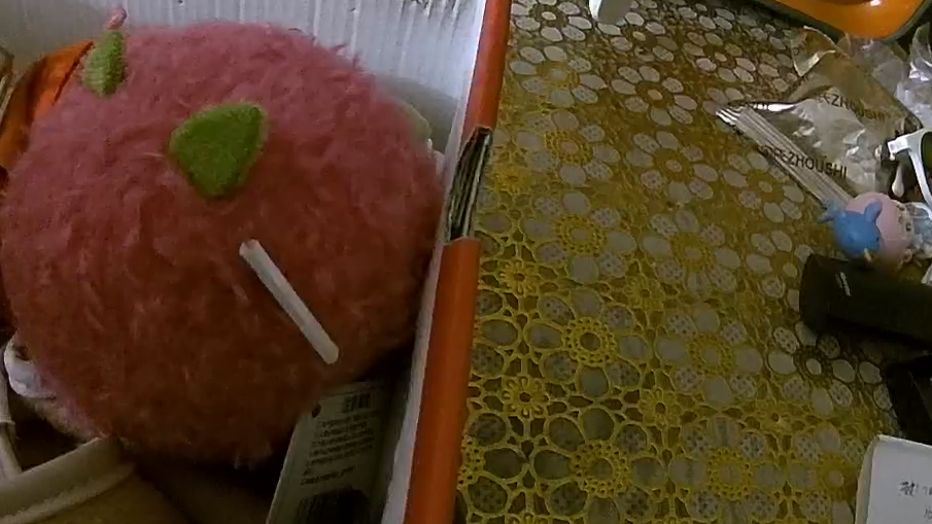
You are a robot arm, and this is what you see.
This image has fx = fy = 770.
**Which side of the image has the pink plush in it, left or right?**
Left.

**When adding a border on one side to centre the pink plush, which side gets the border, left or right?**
Left.

